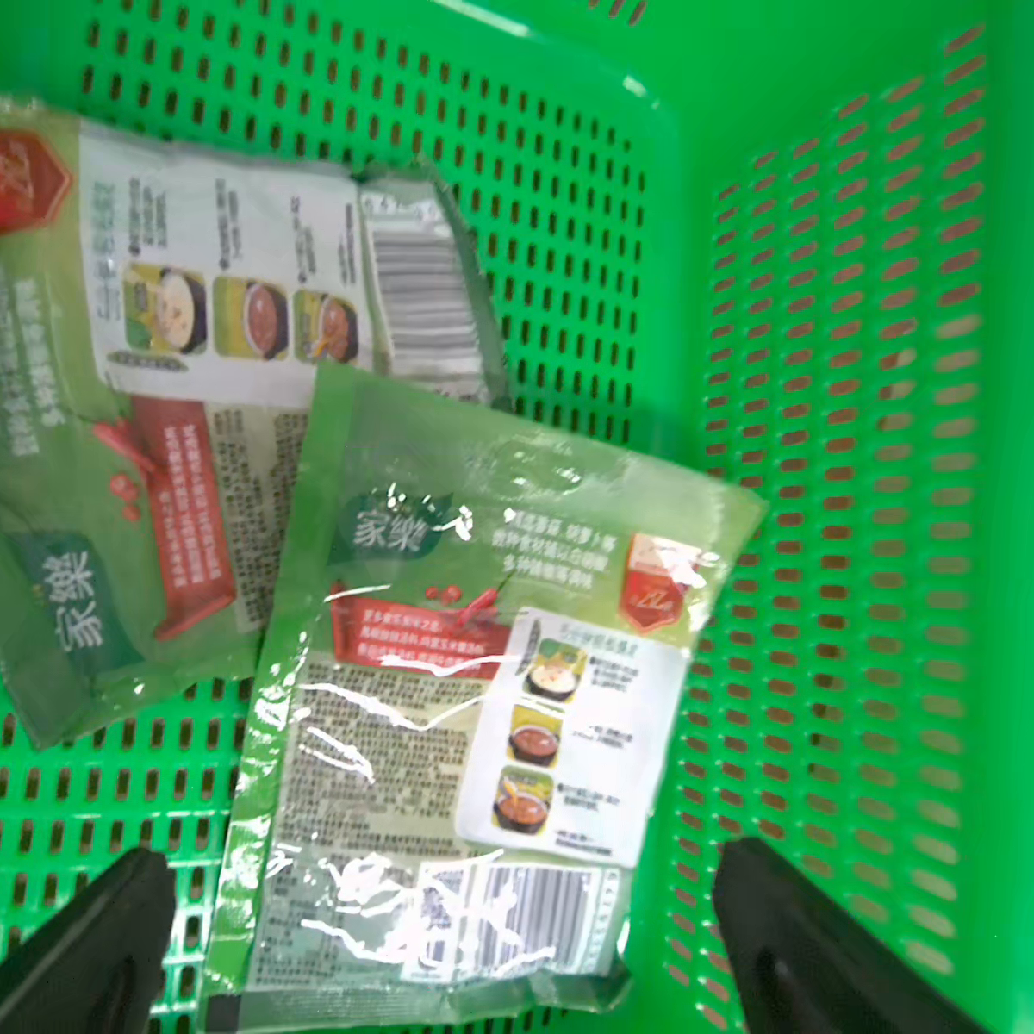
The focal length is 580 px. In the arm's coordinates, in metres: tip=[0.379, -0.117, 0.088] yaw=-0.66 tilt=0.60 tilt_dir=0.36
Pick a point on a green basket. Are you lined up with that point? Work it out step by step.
Green basket: pixel (786, 202)
Where the gripper would land if lowered vertically: (372, 742)
Error right in the picture: about 0.128 m
Error up in the picture: about 0.149 m
Picture right, in the arm's axes = (cos(yaw), sin(yaw)) = (cos(-0.66), sin(-0.66)) = (0.790, -0.613)
Picture up, in the arm's axes = (-sin(yaw), cos(yaw)) = (0.613, 0.790)
Move = error right * picture right + error up * picture up = 0.128 * (0.790, -0.613) + 0.149 * (0.613, 0.790) = (0.192, 0.039) m
New position = tip + move = (0.379, -0.117) + (0.192, 0.039) = (0.571, -0.078) m
Length of the move = sqrt(0.192^2 + 0.039^2) = 0.196 m
Lined up (within 0.02 m)? 0.196 >= 0.02, so no
